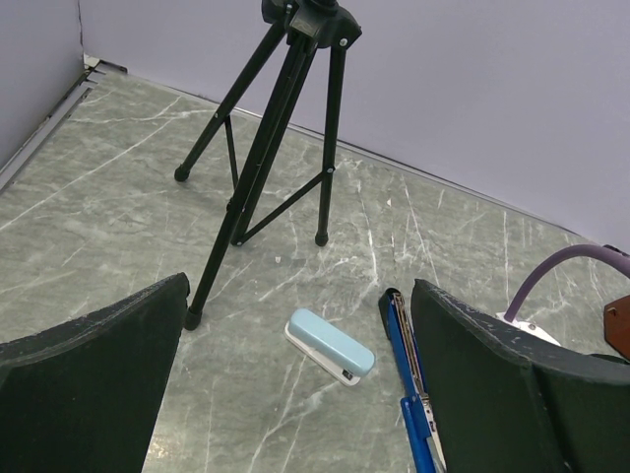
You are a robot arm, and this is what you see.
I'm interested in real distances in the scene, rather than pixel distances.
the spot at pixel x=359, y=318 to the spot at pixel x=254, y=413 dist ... 183 mm.
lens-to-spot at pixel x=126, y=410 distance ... 101 mm.
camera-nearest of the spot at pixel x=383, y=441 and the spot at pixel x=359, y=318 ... The spot at pixel x=383, y=441.
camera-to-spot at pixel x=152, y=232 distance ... 474 mm.
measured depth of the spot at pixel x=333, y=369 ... 444 mm.
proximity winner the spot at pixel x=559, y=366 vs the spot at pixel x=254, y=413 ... The spot at pixel x=559, y=366.
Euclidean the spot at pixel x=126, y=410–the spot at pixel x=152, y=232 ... 405 mm.
